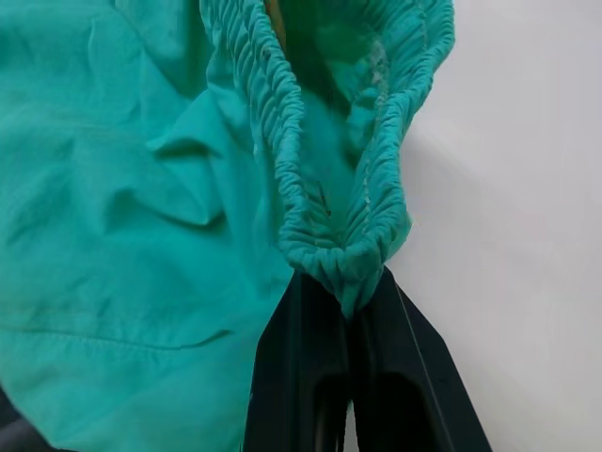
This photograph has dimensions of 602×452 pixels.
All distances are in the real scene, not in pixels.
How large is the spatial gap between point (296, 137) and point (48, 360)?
11.6 centimetres

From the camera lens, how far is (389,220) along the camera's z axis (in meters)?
0.063

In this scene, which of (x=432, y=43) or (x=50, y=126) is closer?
(x=432, y=43)

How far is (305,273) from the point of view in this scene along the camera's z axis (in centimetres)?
6.8

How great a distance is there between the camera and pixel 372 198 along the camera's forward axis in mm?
68

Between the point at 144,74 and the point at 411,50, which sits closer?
the point at 411,50

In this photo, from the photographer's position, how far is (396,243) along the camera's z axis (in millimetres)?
68

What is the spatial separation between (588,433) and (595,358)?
0.108 feet

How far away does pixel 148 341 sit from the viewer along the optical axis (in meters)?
0.125

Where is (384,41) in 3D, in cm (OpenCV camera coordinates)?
(2.3, -4.8, 9.6)

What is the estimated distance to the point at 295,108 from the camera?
0.249ft

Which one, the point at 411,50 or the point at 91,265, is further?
the point at 91,265

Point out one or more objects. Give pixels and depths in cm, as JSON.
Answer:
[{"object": "waistband", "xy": [339, 253], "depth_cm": 6.2}]

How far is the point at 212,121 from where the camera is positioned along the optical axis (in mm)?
146

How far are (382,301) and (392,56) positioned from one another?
2.47 inches

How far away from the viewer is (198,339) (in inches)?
4.93

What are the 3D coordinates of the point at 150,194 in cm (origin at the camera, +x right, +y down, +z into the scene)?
(-5.7, -1.2, 14.5)
